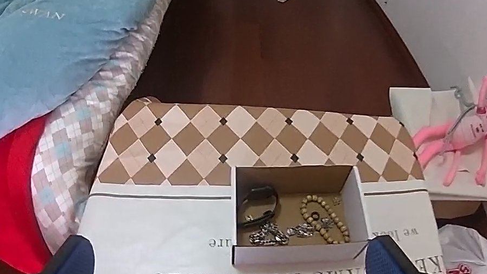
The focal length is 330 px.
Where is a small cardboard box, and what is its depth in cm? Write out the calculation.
Position in the image: (293, 182)
Endpoints: (299, 166), (302, 263)
Size in the image = sqrt((302 - 299)^2 + (263 - 166)^2) = 97 px
Actual size: about 13.9 cm
Depth = focal length * actual size / size in the image = 330 * 13.9 / 97 = 47.3 cm
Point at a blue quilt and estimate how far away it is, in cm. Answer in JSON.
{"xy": [9, 32], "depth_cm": 52.0}
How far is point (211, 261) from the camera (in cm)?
45.1
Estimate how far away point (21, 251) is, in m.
0.58
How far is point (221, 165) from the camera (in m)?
0.56
